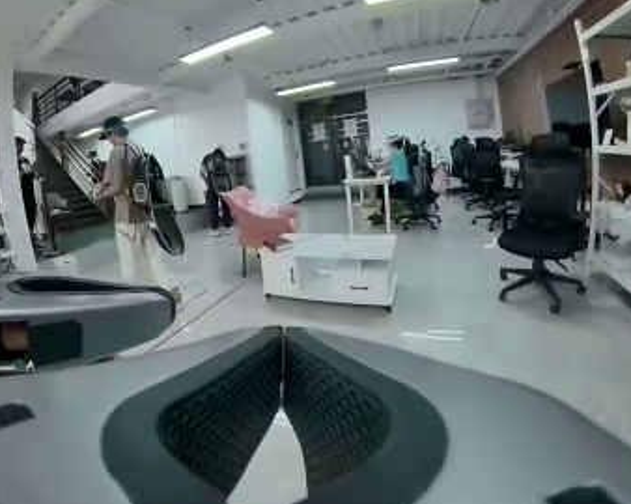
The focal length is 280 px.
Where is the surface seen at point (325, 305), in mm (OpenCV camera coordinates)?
(81, 415, 2228)

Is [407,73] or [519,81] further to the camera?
[407,73]

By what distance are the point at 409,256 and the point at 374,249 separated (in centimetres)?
113.2

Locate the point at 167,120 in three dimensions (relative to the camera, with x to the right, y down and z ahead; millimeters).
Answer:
(-3002, -2580, 4782)

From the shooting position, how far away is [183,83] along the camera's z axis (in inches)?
162.86

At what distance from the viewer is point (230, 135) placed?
4.794 metres

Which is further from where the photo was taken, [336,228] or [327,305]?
[336,228]

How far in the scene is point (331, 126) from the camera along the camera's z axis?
5.203 m

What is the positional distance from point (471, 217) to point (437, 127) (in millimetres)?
2119

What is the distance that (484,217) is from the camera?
3.809 meters

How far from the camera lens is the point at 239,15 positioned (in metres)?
2.485

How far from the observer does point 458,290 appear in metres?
2.202

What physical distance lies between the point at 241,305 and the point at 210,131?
156.78 inches

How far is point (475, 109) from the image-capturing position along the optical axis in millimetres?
4855

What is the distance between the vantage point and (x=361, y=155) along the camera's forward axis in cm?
357.2

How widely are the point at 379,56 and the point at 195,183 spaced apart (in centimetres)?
440.9

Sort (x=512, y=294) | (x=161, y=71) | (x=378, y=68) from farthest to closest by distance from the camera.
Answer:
(x=378, y=68), (x=161, y=71), (x=512, y=294)

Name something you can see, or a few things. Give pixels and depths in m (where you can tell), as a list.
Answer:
- white low cabinet (336, 269): 2.054 m
- standing person (129, 204)
